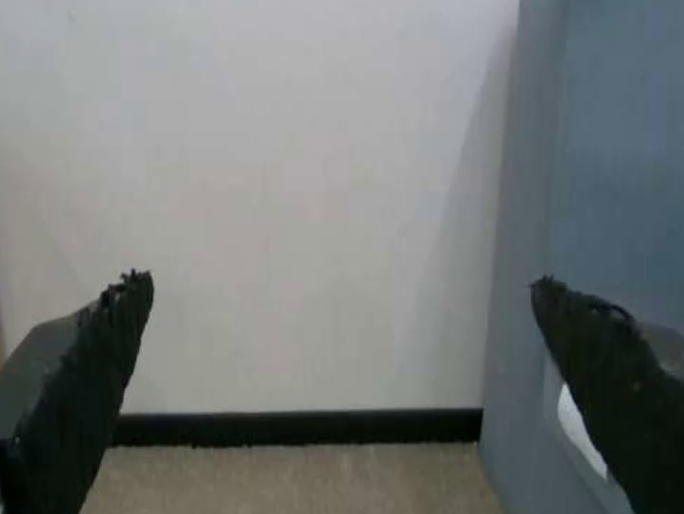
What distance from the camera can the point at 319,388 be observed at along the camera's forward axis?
2.637ft

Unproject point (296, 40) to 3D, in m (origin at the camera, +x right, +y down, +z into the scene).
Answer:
(-0.070, -0.243, 0.699)

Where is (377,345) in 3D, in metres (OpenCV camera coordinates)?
(0.060, 0.115, 0.800)

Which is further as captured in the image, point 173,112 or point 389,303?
point 389,303

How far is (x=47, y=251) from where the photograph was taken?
0.71 m

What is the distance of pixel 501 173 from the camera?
2.498 ft

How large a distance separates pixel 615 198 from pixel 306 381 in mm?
497

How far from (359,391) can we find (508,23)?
19.62 inches

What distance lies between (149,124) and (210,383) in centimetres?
33.8

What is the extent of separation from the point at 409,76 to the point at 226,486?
563 mm

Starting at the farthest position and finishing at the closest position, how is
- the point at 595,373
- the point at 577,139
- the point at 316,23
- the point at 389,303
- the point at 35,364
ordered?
1. the point at 389,303
2. the point at 316,23
3. the point at 577,139
4. the point at 595,373
5. the point at 35,364

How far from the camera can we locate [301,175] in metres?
0.74

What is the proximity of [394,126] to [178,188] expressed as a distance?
1.148 feet

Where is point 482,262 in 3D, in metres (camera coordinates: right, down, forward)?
(0.232, 0.008, 0.792)

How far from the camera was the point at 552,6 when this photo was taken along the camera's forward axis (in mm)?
619

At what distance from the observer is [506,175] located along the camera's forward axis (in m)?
0.74

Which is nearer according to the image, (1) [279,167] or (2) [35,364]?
(2) [35,364]

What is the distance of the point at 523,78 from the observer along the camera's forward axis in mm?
686

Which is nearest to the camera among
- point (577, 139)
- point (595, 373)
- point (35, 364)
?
point (35, 364)

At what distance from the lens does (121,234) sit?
722 mm

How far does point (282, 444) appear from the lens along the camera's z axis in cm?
80.8

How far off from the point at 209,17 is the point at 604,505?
66.6cm
